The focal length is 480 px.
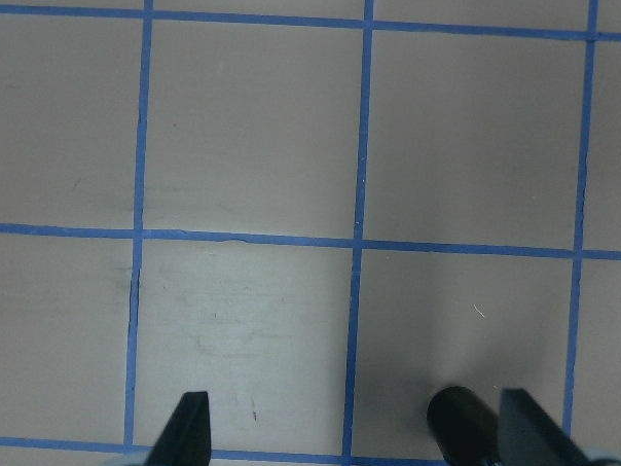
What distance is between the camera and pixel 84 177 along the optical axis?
52.3cm

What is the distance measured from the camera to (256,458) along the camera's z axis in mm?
526

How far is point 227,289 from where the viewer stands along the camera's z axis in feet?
1.715

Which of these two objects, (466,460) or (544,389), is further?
(544,389)

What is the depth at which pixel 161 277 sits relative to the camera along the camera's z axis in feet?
1.718

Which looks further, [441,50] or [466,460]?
[441,50]

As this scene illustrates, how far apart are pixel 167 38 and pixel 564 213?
474mm

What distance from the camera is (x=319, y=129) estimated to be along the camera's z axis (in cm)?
51.8

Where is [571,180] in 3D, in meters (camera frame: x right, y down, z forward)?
(0.285, -0.057, 0.515)

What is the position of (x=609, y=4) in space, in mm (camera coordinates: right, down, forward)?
(326, -249, 510)

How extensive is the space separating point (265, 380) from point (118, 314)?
17.7 cm

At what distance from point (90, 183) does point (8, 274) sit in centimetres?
13.5

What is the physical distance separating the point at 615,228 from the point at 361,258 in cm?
28.0

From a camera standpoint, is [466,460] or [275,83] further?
[275,83]

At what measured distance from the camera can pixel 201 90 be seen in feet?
1.702

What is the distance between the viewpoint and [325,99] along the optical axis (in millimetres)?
517

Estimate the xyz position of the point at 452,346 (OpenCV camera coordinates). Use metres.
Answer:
(0.156, 0.124, 0.520)

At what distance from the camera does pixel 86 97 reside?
0.521 meters

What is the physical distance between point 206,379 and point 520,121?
444mm

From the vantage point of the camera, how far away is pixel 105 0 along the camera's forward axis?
0.518 metres

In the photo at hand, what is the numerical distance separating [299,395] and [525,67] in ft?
1.428
